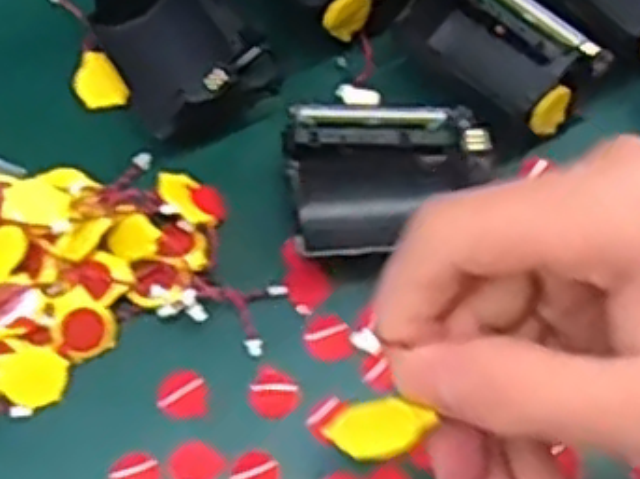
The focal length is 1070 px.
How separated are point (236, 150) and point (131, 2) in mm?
72

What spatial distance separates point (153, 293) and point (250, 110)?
86mm

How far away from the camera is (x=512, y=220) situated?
236mm

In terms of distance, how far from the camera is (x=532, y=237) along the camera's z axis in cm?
23.5

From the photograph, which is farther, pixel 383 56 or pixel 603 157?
pixel 383 56

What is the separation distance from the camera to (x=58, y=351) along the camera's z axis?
366mm

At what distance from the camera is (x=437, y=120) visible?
0.390 metres

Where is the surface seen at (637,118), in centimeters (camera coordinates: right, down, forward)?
(12.6, -4.8, 42.1)

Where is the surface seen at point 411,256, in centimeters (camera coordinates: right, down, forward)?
(2.1, 0.4, 24.6)

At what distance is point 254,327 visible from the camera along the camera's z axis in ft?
1.239

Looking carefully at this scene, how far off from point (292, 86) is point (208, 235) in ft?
0.247

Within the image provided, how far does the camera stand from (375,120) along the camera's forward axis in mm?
386

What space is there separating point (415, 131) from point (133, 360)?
0.130 metres

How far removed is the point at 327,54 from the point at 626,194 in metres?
0.218

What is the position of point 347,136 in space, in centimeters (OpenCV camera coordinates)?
(1.0, -3.7, 38.8)

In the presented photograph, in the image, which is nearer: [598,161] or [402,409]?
[598,161]

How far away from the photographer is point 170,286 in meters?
0.374

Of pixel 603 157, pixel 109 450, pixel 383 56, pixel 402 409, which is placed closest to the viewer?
pixel 603 157

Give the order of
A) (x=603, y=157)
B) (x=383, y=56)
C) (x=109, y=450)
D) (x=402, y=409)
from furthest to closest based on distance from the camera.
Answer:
(x=383, y=56), (x=109, y=450), (x=402, y=409), (x=603, y=157)

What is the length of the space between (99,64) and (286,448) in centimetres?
16.3

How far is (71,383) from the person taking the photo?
36.9 cm

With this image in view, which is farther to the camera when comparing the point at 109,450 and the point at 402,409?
the point at 109,450

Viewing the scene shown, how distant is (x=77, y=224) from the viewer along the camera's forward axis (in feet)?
1.241
